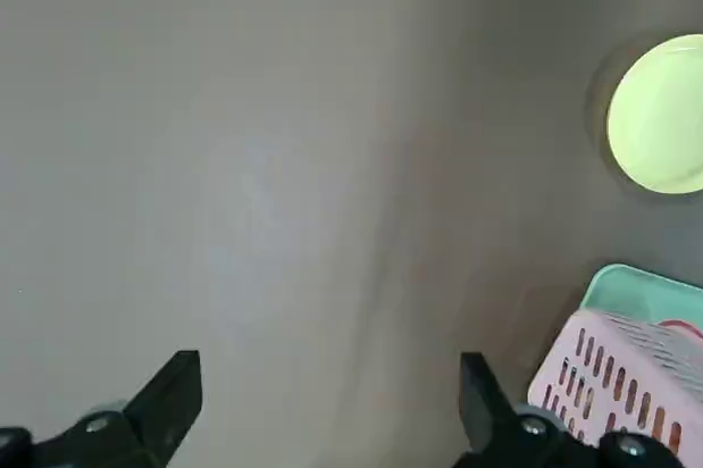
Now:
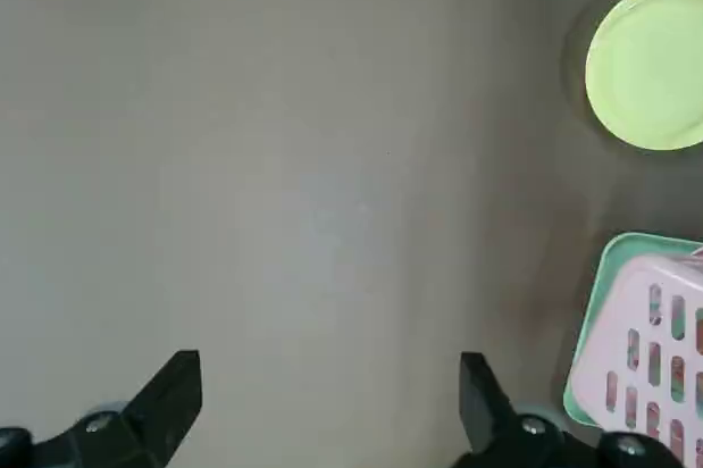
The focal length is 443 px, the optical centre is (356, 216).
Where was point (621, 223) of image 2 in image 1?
[615, 254]
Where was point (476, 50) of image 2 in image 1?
[511, 71]
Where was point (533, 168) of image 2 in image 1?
[546, 194]
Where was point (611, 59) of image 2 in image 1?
[633, 101]
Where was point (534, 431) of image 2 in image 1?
on the gripper
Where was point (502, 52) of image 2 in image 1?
[535, 78]
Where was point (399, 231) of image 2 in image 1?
[409, 239]
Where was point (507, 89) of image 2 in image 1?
[534, 114]
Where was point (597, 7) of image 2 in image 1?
[628, 50]
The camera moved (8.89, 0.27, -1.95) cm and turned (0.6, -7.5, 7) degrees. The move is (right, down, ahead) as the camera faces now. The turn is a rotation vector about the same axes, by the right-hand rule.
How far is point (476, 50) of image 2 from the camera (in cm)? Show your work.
Same point in image 1: (511, 71)
Lens distortion: small
Corrected for the turn = (511, 71) rotated by (-0.6, 7.5, -7) degrees = (559, 46)
Parallax in x = 559 - 476 = 83 px
Pixels from centre = 559 - 356 = 203 px
Depth = (focal length * move right - pixels from centre * move ahead) / parallax = (443 * 8.89 - 203 * (-1.95)) / 83 = (3938.27 - (-395.85)) / 83 = 4334.12 / 83 = 52.2 cm
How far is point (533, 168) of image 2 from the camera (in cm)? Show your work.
Same point in image 1: (546, 194)
Lens distortion: small
Corrected for the turn = (546, 194) rotated by (-0.6, 7.5, -7) degrees = (615, 169)
Parallax in x = 615 - 533 = 82 px
Pixels from centre = 615 - 356 = 259 px
Depth = (focal length * move right - pixels from centre * move ahead) / parallax = (443 * 8.89 - 259 * (-1.95)) / 82 = (3938.27 - (-505.05)) / 82 = 4443.32 / 82 = 54.2 cm
